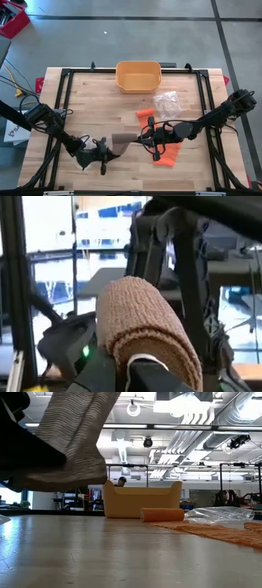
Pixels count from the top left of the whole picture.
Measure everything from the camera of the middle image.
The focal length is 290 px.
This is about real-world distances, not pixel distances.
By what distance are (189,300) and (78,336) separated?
0.240 metres

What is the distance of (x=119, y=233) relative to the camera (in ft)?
10.015

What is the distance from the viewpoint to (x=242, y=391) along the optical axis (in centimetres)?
57.1

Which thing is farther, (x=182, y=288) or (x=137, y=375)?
(x=182, y=288)

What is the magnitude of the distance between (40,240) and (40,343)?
2619mm

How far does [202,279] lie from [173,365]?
417 mm

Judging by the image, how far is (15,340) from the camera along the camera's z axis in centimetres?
53.8

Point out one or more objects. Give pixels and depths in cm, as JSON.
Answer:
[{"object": "tan roll", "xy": [149, 351], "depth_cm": 9.8}]

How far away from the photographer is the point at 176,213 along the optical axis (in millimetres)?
420

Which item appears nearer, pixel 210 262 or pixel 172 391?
pixel 172 391

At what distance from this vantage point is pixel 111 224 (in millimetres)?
3039

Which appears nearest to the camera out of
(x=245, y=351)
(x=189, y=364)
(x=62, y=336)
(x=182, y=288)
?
(x=189, y=364)

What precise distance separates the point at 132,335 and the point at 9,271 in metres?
0.474

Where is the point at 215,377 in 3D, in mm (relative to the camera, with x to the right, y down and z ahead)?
(158, 160, 565)

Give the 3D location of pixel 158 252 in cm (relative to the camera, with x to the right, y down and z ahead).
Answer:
(3.7, -5.7, 41.0)

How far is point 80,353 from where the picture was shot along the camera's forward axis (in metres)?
0.332

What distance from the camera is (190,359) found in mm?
102

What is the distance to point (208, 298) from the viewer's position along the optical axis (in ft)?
1.720
